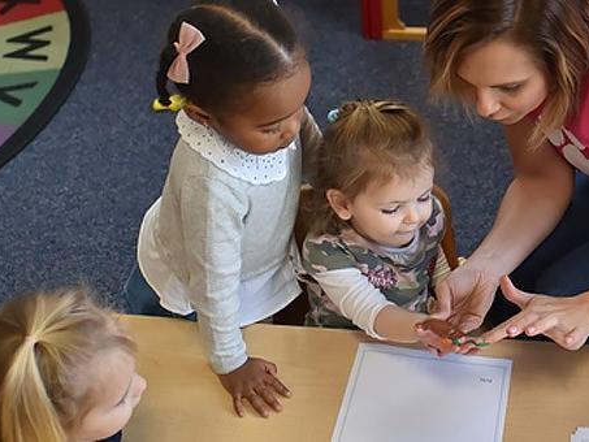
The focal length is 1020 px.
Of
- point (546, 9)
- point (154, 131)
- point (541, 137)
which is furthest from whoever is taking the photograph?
point (154, 131)

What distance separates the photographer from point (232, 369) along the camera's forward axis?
3.58ft

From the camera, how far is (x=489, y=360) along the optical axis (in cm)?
108

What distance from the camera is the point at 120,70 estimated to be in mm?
2537

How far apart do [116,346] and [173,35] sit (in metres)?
0.34

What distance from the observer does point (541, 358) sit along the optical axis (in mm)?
1071

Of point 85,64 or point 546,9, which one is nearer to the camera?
point 546,9

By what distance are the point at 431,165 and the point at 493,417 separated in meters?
0.29

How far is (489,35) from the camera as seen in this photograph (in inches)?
40.8

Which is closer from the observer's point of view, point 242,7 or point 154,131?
point 242,7

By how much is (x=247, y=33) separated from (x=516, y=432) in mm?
481

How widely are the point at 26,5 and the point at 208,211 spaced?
1891mm

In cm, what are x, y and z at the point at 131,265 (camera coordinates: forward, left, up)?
(196, 31, -9)

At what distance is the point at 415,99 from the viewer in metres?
2.28

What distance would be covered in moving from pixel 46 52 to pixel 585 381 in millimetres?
1917

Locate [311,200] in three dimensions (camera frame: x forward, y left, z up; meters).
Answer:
(1.23, -0.02, 0.02)

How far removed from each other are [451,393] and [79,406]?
0.38 metres

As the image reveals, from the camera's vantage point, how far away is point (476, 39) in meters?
1.04

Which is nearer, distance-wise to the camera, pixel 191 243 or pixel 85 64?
pixel 191 243

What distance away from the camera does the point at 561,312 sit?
1051 millimetres

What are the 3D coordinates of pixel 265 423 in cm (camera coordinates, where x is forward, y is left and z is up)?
(105, 3, -21)

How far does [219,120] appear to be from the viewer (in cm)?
107

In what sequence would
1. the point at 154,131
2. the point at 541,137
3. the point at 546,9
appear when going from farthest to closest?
the point at 154,131, the point at 541,137, the point at 546,9
